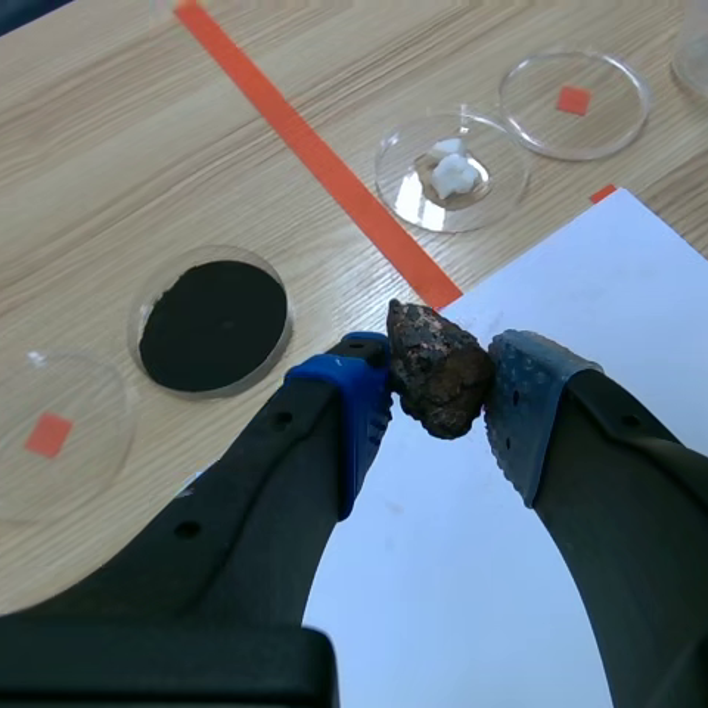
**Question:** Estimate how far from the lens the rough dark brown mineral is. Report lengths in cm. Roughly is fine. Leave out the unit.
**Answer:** 13

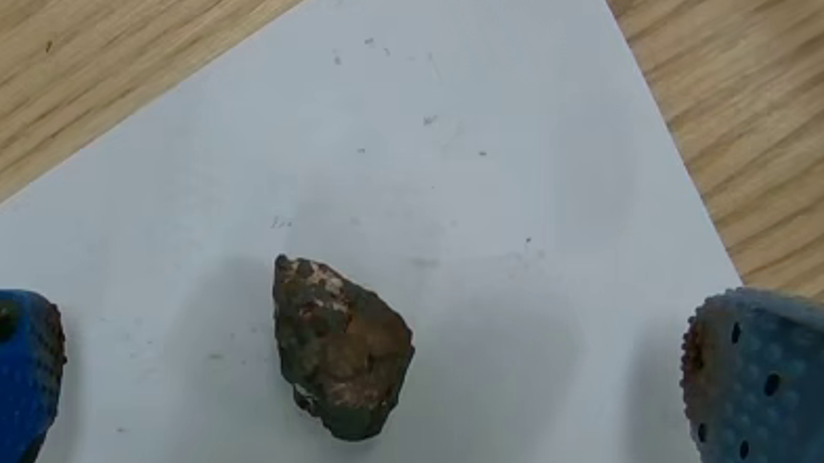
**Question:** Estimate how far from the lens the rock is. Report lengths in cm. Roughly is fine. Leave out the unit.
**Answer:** 11

